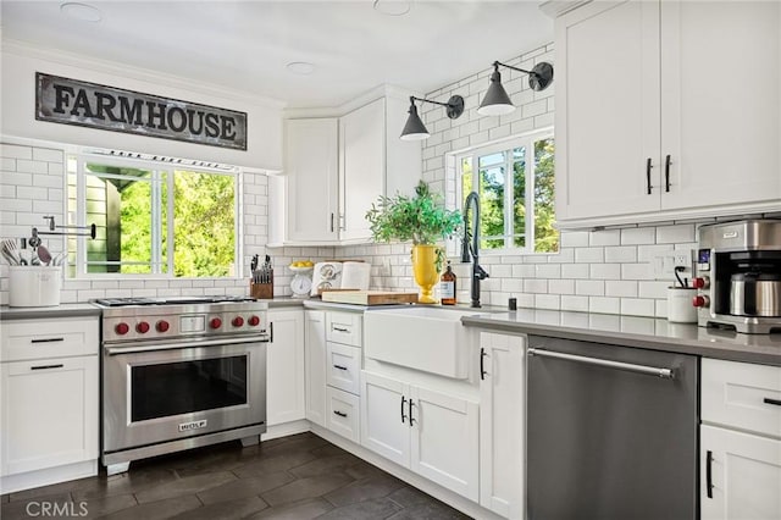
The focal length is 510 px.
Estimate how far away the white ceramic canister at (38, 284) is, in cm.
282.4
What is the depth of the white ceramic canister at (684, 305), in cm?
203.1
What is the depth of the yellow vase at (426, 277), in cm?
316.4
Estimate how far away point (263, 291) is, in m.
3.766
